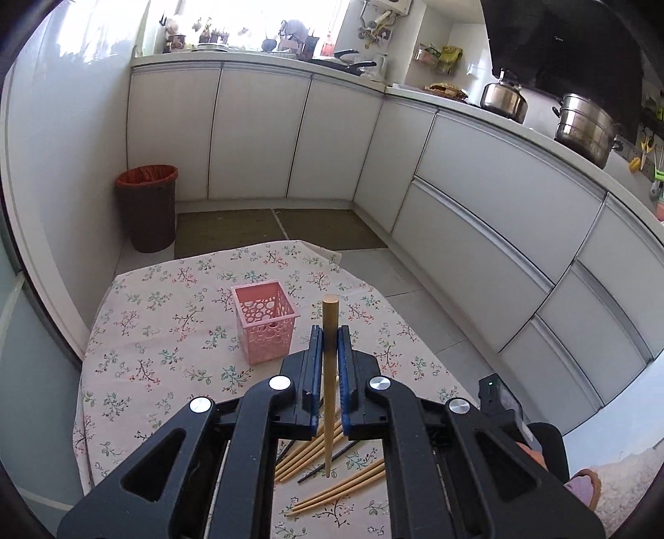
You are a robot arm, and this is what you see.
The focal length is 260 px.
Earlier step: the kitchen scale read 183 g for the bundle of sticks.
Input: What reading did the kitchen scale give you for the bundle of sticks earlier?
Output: The scale read 183 g for the bundle of sticks.
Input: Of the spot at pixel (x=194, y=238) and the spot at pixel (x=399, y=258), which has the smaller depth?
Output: the spot at pixel (x=194, y=238)
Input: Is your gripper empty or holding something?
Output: Holding a wooden stick
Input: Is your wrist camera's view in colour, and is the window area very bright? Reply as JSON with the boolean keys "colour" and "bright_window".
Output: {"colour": true, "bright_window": true}
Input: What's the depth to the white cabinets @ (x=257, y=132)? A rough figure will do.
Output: 99 centimeters
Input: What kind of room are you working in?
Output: A kitchen
